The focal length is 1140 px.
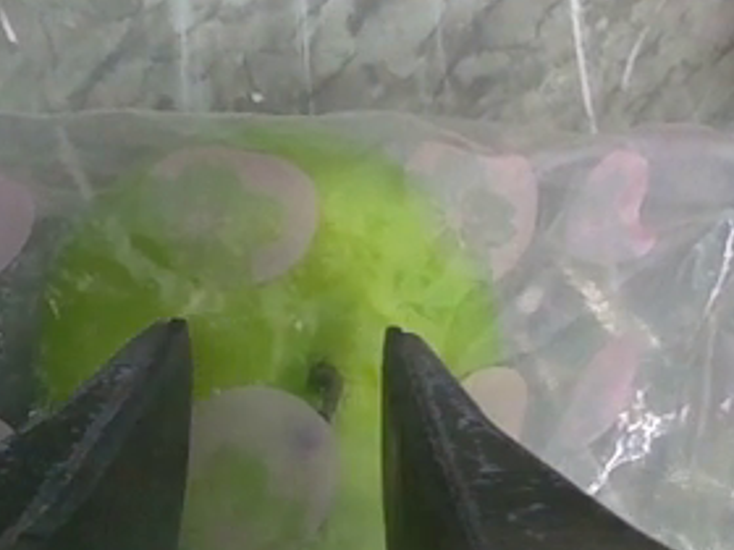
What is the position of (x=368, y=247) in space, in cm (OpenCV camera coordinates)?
(0.0, -0.4, 17.1)

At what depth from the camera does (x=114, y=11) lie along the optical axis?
23.2cm

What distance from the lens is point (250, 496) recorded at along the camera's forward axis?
167 millimetres

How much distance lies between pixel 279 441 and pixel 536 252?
0.057 m

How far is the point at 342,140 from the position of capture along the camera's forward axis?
0.595 ft

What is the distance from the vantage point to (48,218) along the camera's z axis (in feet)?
0.561

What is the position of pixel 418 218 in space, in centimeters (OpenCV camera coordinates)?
(0.8, -0.9, 17.7)

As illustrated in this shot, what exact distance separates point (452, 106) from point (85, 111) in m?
0.088

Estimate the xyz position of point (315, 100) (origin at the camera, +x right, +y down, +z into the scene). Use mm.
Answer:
(-12, -39, 251)

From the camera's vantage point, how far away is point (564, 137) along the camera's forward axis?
0.282 m

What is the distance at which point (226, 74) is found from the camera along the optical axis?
0.794ft

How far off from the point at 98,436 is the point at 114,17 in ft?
0.488

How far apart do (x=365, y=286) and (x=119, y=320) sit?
0.120 ft

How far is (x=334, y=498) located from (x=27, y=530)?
9.4 cm

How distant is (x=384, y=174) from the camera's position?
0.177 m

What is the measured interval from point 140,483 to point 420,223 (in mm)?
77

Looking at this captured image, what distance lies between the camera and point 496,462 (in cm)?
9.8

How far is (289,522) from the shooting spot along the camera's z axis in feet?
0.557
